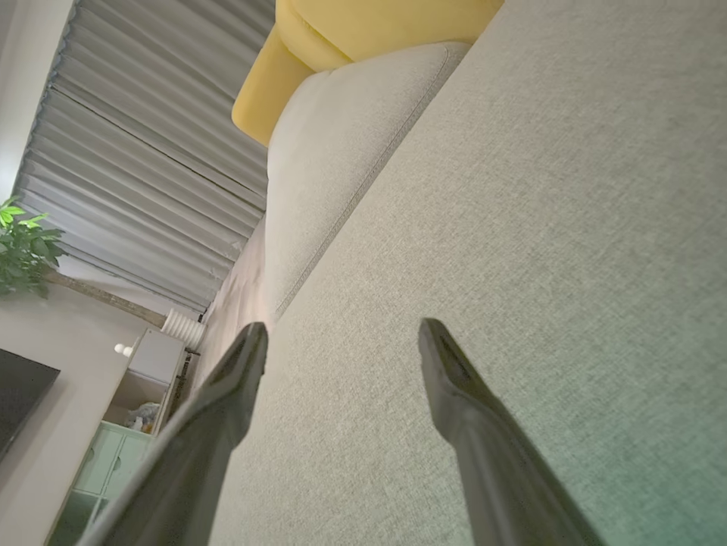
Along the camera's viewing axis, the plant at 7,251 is 261.1 cm out.
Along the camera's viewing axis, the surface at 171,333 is 324.2 cm out.
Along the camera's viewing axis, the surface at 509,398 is 15.8 cm out.
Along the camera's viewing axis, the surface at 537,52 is 26.6 cm out.
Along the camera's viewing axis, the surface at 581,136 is 19.5 cm out.
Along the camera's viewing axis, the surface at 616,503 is 11.7 cm out.
